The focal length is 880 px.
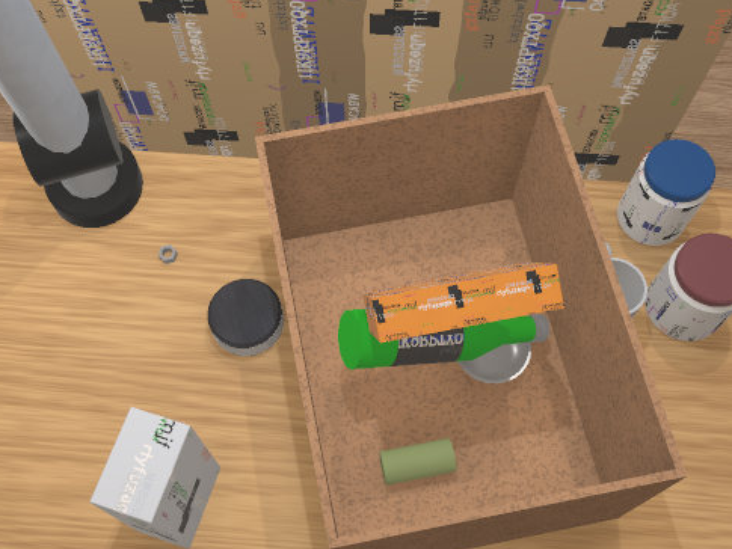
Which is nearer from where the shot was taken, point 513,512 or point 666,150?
point 513,512

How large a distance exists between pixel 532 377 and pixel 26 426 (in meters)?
0.569

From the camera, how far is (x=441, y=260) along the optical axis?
1.050 m

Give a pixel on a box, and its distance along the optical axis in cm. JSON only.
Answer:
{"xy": [462, 300], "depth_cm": 77.3}

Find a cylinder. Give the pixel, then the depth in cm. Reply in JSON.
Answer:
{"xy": [417, 462], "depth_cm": 91.4}

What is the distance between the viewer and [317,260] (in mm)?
1050

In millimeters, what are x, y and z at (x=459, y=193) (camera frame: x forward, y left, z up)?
(1045, -111, 95)

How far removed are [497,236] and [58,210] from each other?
1.742 ft

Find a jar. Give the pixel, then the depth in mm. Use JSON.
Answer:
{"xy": [701, 287], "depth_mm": 916}

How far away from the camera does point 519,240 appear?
41.74 inches

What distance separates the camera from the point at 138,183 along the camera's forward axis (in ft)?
3.512

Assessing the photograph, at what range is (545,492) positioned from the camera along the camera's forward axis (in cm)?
93.7

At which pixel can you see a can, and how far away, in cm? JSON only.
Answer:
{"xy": [245, 317], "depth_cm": 98.5}

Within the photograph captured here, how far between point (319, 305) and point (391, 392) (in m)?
0.135

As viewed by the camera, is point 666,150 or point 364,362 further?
point 666,150

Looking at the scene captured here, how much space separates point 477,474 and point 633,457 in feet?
0.593

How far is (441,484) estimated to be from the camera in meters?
0.940

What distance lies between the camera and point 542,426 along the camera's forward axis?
966 millimetres

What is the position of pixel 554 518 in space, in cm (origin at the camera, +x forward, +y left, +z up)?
(81.3, -17.4, -22.5)

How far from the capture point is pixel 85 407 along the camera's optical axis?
97.8 cm
